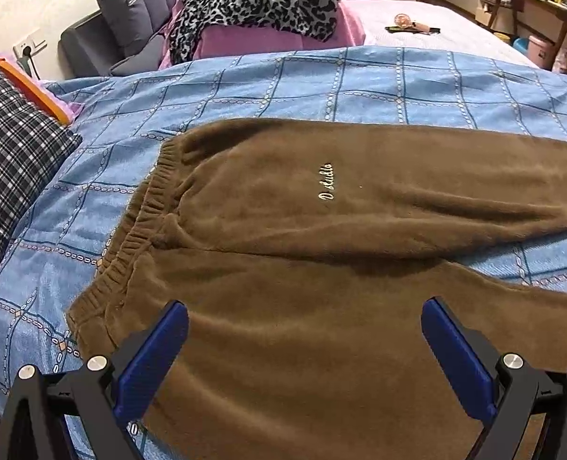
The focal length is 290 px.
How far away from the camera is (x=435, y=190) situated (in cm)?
32.4

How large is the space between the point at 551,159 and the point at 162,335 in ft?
1.858

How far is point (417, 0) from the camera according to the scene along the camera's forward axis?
254.6 centimetres

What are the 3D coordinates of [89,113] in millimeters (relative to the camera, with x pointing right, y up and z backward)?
(-538, 308, -619)

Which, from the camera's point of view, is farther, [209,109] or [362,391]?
[209,109]

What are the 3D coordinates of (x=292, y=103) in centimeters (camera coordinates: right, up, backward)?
(1.5, 23.2, -49.9)

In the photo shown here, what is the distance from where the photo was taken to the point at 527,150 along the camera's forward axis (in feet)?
1.128

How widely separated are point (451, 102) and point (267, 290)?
1.601 ft

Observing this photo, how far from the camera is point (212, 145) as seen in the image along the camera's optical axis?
0.422 metres

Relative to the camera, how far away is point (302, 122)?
44.4cm

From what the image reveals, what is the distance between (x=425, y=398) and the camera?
179 millimetres

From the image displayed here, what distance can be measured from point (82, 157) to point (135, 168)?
0.191m

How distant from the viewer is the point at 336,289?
26.6 cm

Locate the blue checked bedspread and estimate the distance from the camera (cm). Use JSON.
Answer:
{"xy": [356, 90], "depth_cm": 49.6}

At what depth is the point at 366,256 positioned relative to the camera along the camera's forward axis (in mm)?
278

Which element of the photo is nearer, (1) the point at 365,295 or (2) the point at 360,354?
(2) the point at 360,354

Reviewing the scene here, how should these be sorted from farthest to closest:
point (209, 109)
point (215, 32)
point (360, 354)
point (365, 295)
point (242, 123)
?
1. point (215, 32)
2. point (209, 109)
3. point (242, 123)
4. point (365, 295)
5. point (360, 354)

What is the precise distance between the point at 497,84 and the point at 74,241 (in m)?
0.874
